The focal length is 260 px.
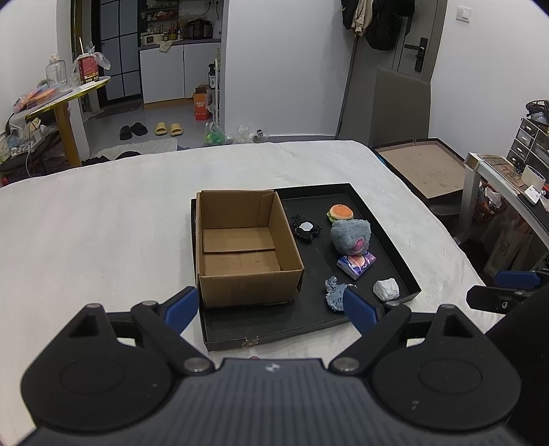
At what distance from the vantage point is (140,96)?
262.4cm

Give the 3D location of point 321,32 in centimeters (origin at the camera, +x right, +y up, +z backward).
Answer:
(32.5, 131.2, -132.2)

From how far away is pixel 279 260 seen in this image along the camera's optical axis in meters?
0.45

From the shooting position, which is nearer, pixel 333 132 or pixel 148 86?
pixel 333 132

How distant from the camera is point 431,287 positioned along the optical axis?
18.00 inches

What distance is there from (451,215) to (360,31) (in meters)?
1.17

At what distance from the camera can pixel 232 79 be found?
144.9 cm

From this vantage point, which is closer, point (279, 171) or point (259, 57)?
point (279, 171)

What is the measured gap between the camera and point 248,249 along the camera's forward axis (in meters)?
0.47

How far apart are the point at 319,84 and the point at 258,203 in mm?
1539

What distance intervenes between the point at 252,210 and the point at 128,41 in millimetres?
3192

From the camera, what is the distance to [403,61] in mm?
1074

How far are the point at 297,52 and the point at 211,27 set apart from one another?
154.1 cm

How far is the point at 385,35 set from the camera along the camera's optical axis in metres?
1.04

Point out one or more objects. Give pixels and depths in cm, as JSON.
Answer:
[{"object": "black tray", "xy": [405, 271], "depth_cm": 46.0}, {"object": "white sheet", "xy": [103, 233], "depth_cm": 50.4}]

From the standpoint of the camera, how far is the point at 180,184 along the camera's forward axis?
66.0 cm

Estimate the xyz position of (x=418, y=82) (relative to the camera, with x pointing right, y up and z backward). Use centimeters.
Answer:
(67.2, 67.6, -90.1)

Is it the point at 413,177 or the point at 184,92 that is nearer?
the point at 413,177
